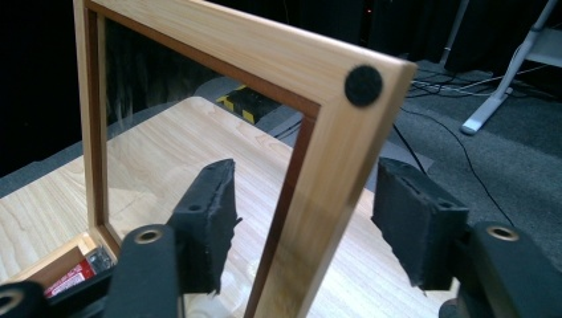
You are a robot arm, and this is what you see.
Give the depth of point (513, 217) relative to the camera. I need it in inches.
It's 42.5 in away.
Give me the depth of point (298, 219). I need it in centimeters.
10.0 cm or so.
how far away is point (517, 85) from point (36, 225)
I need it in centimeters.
About 216.7 cm, straight-line.
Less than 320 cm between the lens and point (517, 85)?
Yep.
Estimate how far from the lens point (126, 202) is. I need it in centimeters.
Approximately 23.2 cm.
